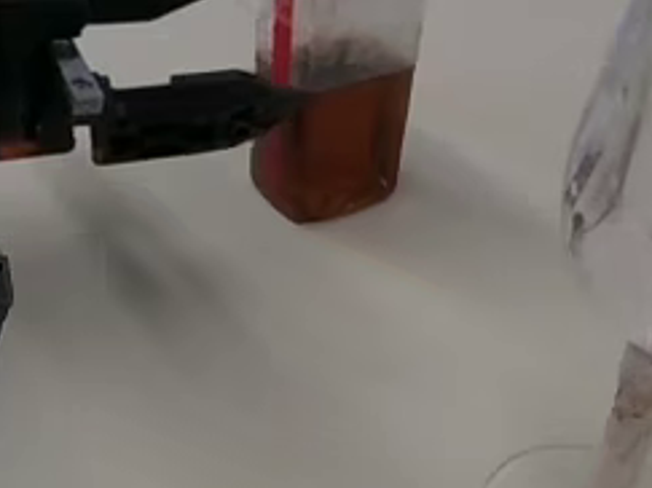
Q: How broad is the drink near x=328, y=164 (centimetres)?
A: The drink near x=328, y=164: about 6.1 cm.
